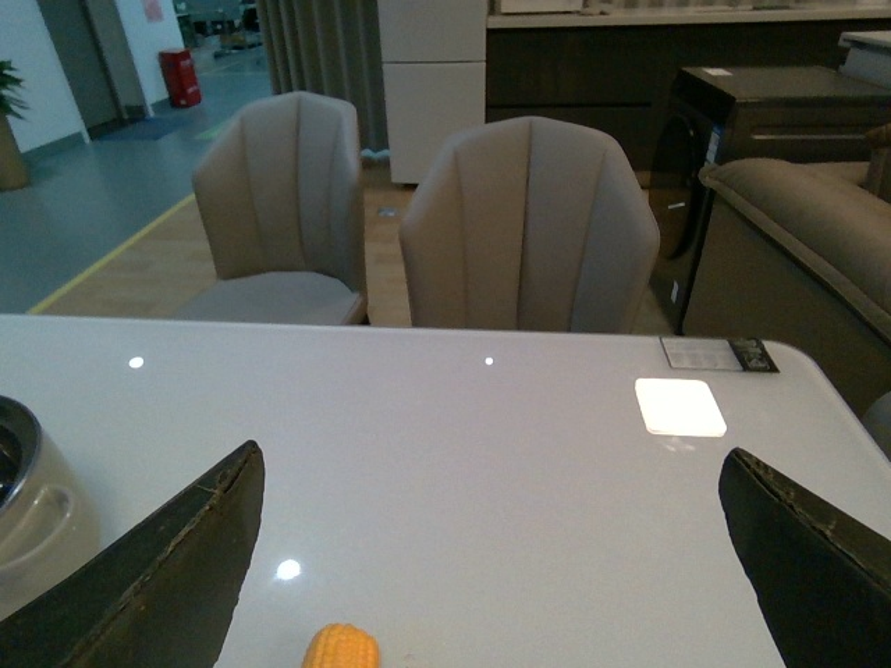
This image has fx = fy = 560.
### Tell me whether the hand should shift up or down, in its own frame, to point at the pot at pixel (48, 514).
down

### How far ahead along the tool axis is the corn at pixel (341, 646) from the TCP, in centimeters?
13.5 cm

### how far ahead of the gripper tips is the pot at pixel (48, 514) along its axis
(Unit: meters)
0.197 m

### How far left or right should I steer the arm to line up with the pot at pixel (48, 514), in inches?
left: 11.4 in

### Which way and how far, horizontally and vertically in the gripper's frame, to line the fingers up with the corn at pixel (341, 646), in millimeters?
left: 76 mm and down: 284 mm

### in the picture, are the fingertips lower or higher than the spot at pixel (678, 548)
higher

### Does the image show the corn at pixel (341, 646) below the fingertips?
yes

